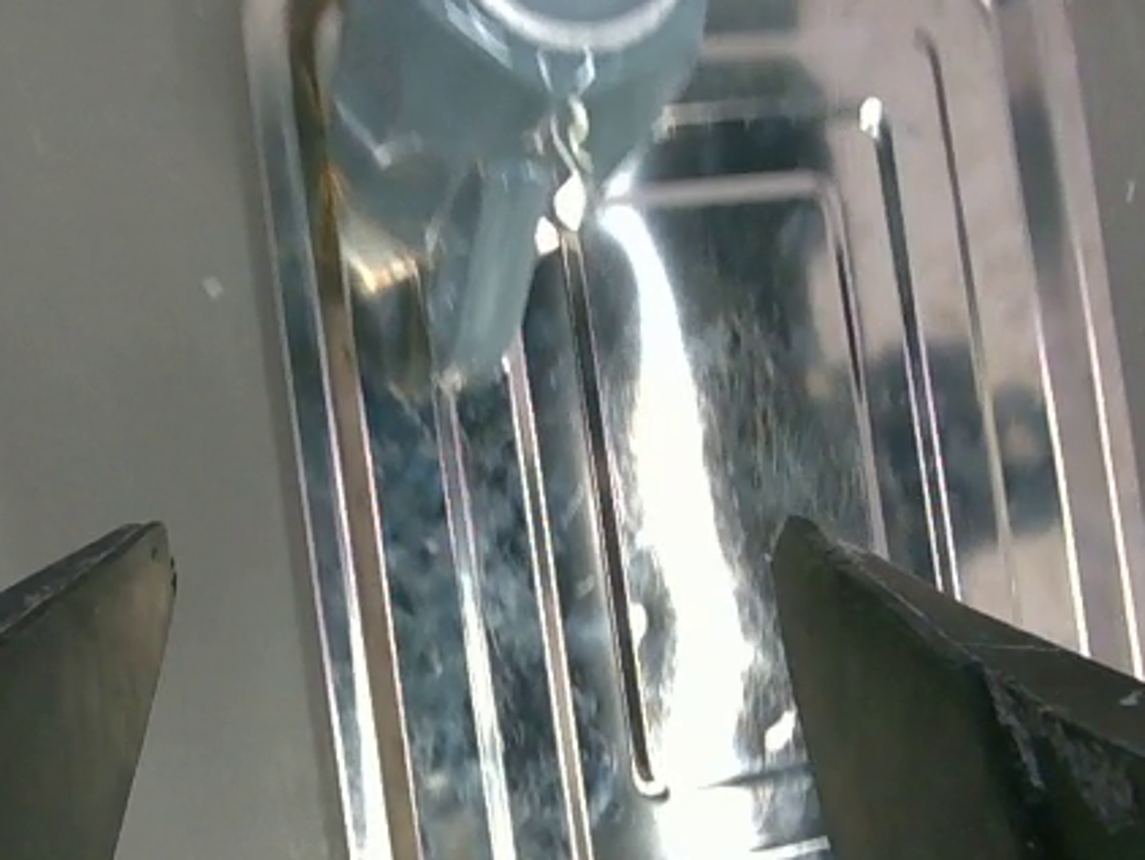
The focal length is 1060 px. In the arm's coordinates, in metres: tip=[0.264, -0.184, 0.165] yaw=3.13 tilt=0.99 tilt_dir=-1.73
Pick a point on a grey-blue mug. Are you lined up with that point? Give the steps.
Grey-blue mug: pixel (522, 25)
Spot straight below the gripper: (359, 537)
Offset right in the picture ≈ 0.017 m
Offset up in the picture ≈ 0.094 m
Picture right, in the arm's axes = (cos(yaw), sin(yaw)) = (cos(3.13), sin(3.13)) = (-1.000, 0.012)
Picture up, in the arm's axes = (-sin(yaw), cos(yaw)) = (-0.012, -1.000)
Move = offset right × picture right + offset up × picture up = 0.017 × (-1.000, 0.012) + 0.094 × (-0.012, -1.000) = (-0.018, -0.094) m
New position = tip + move = (0.264, -0.184) + (-0.018, -0.094) = (0.246, -0.278) m
Length of the move = √((-0.018)² + (-0.094)²) = 0.096 m
Lined up (within 0.02 m)? 0.096 ≥ 0.02, so no
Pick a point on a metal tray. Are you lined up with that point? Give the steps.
Metal tray: pixel (831, 310)
Spot straight below the gripper: (359, 537)
Offset right in the picture ≈ 0.145 m
Offset up in the picture ≈ 0.069 m
Picture right, in the arm's axes = (cos(yaw), sin(yaw)) = (cos(3.13), sin(3.13)) = (-1.000, 0.012)
Picture up, in the arm's axes = (-sin(yaw), cos(yaw)) = (-0.012, -1.000)
Move = offset right × picture right + offset up × picture up = 0.145 × (-1.000, 0.012) + 0.069 × (-0.012, -1.000) = (-0.146, -0.067) m
New position = tip + move = (0.264, -0.184) + (-0.146, -0.067) = (0.118, -0.251) m
Length of the move = √((-0.146)² + (-0.067)²) = 0.161 m
Lined up (within 0.02 m)? 0.161 ≥ 0.02, so no
